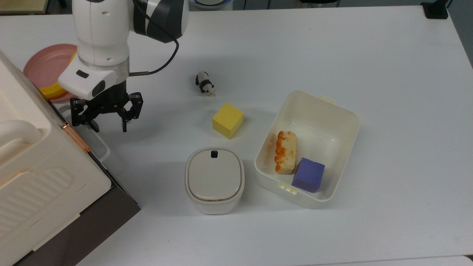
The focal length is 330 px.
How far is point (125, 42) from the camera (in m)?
0.562
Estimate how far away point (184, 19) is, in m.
0.594
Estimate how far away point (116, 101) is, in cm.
65.0
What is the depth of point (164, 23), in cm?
57.8
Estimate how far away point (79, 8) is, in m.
0.489
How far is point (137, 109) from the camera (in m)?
0.720
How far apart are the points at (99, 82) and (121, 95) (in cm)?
8.7
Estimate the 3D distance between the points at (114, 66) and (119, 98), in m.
0.093
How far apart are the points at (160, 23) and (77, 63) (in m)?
0.159
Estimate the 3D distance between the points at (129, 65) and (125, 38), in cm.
7.1
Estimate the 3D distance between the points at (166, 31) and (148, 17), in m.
0.038
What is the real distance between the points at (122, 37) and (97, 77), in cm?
8.3
